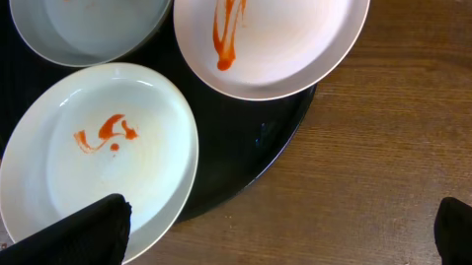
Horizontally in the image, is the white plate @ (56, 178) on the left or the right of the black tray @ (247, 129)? Left
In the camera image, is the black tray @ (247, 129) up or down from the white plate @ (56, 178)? Up
